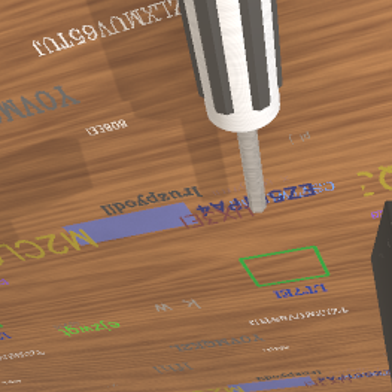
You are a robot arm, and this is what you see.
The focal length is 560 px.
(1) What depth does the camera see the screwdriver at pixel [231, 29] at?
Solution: Around 126 mm
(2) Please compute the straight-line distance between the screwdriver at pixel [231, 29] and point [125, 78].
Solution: Around 51 mm
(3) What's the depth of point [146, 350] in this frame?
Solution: Around 320 mm
